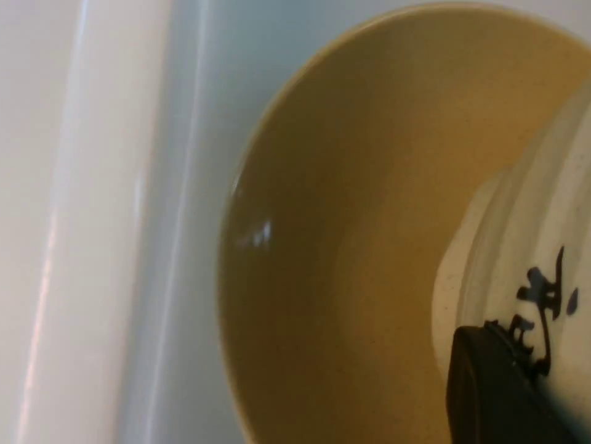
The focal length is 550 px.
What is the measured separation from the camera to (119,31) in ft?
0.926

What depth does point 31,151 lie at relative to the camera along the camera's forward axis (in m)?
0.264

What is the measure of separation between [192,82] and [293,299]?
5.18 inches

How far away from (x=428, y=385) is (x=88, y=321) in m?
0.156

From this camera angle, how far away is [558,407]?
8.7 cm

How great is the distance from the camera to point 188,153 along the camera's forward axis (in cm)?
28.0

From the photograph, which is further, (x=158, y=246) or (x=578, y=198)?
(x=158, y=246)

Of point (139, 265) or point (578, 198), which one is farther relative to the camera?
point (139, 265)

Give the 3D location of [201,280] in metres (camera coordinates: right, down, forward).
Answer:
(-0.046, 0.029, 0.272)

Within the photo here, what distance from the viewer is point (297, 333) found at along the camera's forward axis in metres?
0.219

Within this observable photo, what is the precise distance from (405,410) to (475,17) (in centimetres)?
15.8

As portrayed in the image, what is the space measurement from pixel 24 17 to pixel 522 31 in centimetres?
22.8

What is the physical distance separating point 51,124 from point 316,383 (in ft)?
0.571

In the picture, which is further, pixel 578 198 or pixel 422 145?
pixel 422 145

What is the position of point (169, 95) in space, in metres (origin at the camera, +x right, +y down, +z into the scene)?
(-0.063, -0.064, 0.282)

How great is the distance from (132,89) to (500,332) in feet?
0.742

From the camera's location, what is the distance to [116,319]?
0.854ft

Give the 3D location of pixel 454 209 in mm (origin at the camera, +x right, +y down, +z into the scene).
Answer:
(71, -6, 249)

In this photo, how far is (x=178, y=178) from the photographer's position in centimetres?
27.7

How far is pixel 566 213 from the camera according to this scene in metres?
0.094

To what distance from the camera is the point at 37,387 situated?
250 millimetres
